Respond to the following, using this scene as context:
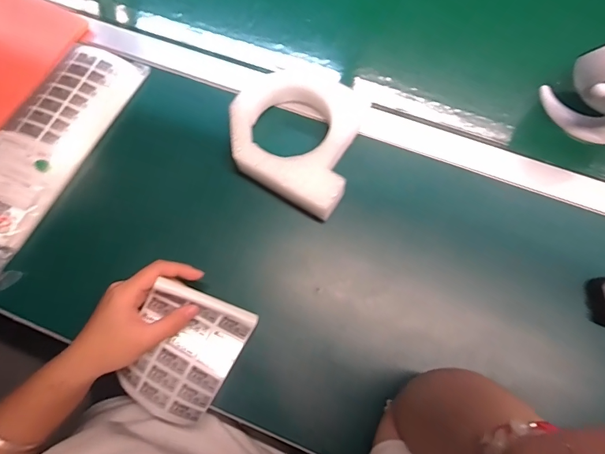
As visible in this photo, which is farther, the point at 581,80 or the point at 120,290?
the point at 581,80

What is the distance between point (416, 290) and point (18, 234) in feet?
1.460

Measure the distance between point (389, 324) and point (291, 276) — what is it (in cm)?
12.2

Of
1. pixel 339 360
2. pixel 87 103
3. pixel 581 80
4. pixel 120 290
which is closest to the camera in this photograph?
pixel 120 290

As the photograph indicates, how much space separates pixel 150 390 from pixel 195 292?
103 mm

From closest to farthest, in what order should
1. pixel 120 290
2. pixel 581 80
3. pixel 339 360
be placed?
pixel 120 290 → pixel 339 360 → pixel 581 80

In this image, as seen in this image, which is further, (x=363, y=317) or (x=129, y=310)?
(x=363, y=317)

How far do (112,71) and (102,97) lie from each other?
0.121 ft

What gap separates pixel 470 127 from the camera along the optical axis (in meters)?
0.458

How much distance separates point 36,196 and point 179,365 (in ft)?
0.844

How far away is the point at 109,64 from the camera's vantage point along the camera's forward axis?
46.1cm

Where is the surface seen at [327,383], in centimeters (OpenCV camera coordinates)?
(2.5, 15.9, 36.7)

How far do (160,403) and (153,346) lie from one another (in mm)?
58

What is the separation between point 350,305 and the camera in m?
0.389

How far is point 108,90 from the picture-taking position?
45.9 centimetres

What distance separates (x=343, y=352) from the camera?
371mm

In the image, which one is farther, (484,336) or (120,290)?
(484,336)

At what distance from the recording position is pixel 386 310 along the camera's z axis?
1.230ft

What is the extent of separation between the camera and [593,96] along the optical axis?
399 millimetres

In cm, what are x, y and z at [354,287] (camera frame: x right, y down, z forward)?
(5.7, 6.6, 39.5)

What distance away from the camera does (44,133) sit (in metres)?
0.426

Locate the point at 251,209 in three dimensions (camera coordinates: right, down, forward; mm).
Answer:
(-62, -21, 441)

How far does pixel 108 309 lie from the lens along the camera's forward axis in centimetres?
33.1
